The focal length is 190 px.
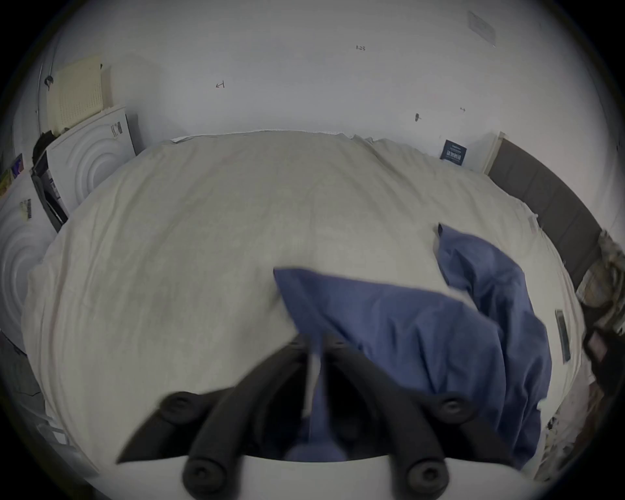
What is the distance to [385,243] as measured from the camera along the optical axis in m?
0.264

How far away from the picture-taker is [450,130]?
0.689 meters

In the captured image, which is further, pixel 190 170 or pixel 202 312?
pixel 190 170

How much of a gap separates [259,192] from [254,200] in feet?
0.083

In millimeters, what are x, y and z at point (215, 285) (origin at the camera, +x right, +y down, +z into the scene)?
(-113, 40, 193)

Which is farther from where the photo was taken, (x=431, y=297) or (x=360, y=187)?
(x=360, y=187)

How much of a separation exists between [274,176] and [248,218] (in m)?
0.150

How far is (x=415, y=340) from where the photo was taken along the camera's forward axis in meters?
0.158

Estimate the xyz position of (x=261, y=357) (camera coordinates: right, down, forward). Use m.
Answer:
(-0.048, 0.100, 0.150)

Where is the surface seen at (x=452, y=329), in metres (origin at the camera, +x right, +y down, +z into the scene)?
(0.159, 0.090, 0.160)

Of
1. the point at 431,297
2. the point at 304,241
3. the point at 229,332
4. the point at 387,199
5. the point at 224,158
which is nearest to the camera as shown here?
the point at 229,332

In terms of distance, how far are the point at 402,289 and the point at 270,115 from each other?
3.015 feet

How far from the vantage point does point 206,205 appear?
288 millimetres

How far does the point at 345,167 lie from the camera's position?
43.9 cm

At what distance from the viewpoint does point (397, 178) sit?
43.1 cm

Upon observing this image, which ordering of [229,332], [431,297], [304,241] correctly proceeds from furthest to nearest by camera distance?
[304,241] → [431,297] → [229,332]

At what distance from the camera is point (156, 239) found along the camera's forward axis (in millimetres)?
226

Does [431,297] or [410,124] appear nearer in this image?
[431,297]

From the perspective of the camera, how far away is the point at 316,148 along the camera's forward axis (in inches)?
20.85

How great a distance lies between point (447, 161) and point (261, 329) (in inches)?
46.67

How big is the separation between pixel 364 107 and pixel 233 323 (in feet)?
3.155

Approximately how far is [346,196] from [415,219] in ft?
0.458

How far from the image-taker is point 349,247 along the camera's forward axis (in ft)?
0.825
